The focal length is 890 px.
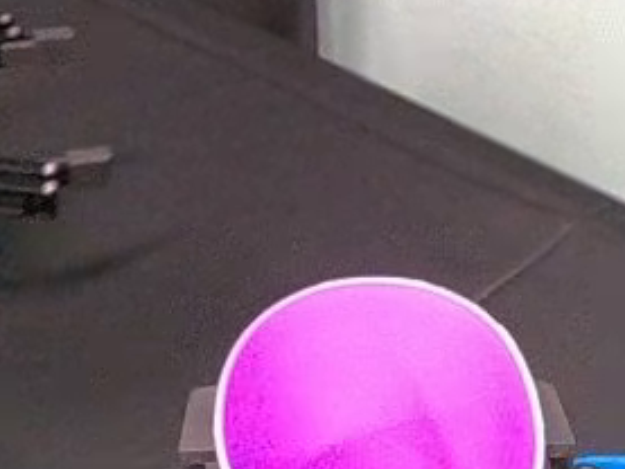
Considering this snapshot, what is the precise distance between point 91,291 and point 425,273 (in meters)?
0.169

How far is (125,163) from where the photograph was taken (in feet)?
1.784

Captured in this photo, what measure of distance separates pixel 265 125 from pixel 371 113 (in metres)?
0.072

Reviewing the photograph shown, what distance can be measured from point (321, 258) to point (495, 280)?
90mm

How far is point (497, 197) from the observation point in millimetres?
514

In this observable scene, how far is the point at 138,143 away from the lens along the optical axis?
1.850ft

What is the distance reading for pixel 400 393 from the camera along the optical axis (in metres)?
0.192

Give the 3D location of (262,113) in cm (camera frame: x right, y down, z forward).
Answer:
(-3.3, -8.1, 59.5)

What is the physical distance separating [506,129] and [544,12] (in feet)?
0.454

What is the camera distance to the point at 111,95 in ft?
2.018

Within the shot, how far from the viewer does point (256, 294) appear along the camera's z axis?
1.461 ft

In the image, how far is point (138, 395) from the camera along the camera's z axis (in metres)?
0.390

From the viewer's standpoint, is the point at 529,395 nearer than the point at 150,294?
Yes

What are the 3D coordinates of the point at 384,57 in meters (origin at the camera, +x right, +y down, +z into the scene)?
(0.083, -0.204, 1.015)

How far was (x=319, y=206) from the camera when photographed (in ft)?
1.667

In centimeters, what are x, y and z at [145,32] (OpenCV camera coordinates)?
(-13.3, -16.1, 70.1)

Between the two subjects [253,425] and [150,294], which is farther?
[150,294]

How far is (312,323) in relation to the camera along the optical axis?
18.3cm

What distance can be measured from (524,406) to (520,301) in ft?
0.925

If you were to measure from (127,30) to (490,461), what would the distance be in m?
0.591
